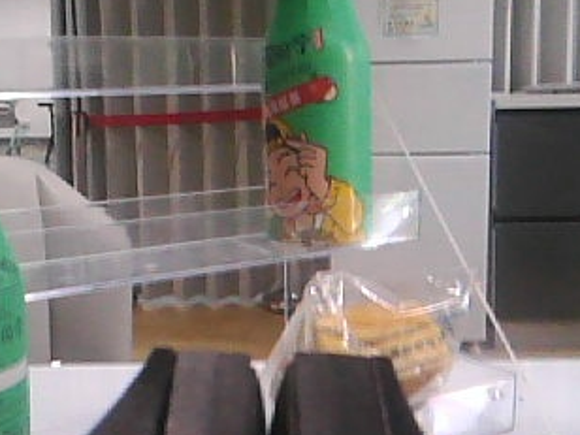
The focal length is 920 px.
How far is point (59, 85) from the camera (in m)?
0.510
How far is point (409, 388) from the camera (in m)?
0.459
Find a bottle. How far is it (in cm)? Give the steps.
Position in the image: (319, 57)
Edge pixels: (266, 60), (368, 60)
Apparent size = 368 - 266 = 102 px
True size ≈ 5.9 cm
Depth = focal length · true size / apparent size = 920 · 5.9 / 102 = 53.2 cm
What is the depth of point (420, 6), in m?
3.422
